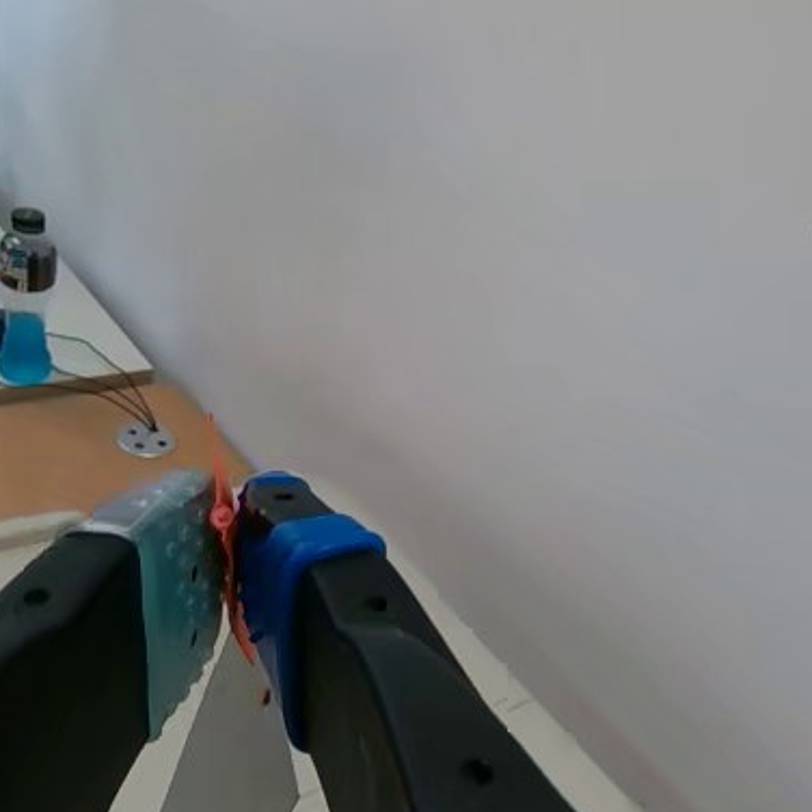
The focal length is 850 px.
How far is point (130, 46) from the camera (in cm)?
111.4
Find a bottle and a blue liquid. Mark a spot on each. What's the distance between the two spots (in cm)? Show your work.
Bottle: pixel (29, 262), depth ≈ 100.7 cm
Blue liquid: pixel (24, 359), depth ≈ 110.3 cm
Difference across the image ≈ 10.9 cm
Depth difference = 110.3 − 100.7 = 9.6 cm
Distance = √(difference across the image² + depth difference²) = √(10.9² + 9.6²) = 14.5 cm
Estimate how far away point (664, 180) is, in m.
0.575
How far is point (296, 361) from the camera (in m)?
0.959
